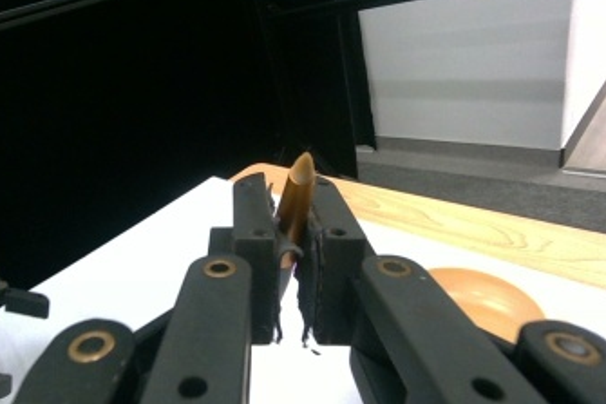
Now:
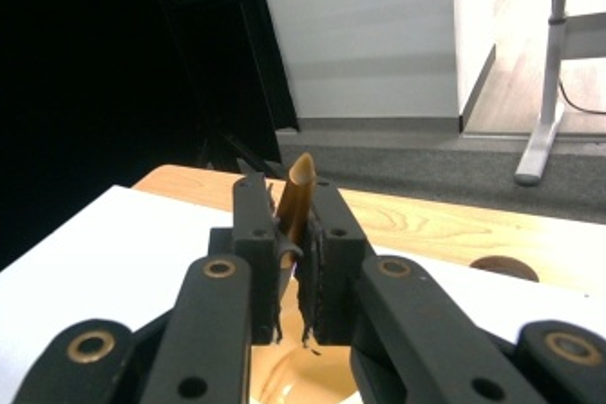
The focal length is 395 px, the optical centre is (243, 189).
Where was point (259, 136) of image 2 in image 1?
[338, 150]
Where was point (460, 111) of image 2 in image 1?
[562, 144]
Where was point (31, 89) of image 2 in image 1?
[134, 84]
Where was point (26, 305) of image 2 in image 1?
[134, 273]
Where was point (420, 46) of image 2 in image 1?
[523, 71]
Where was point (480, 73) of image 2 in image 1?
[589, 105]
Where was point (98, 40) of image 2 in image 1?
[197, 44]
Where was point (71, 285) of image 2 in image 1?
[176, 261]
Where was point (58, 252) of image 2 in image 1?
[162, 231]
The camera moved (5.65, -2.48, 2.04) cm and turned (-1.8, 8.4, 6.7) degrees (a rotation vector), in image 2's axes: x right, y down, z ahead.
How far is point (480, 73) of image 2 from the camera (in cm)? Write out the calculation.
In image 1: (589, 105)
Lens distortion: small
With the camera's turn undone = (589, 105) rotated by (1.8, -8.4, -6.7) degrees = (489, 68)
Shift in x = 489 − 480 = 9 px, too small to triangulate
Depth ≈ 168.5 cm
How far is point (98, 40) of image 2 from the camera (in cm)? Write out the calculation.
In image 1: (197, 44)
Lens distortion: small
With the camera's turn undone = (197, 44) rotated by (1.8, -8.4, -6.7) degrees = (118, 35)
Shift in x = 118 − 98 = 20 px
Pixels from centre = 118 − 243 = -125 px
Depth = (focal length × move right − pixels from centre × move ahead) / shift = (395 × 5.65 − (-125) × 2.04) / 20 = (2231.75 − (-255)) / 20 = 2486.75 / 20 = 124.3 cm
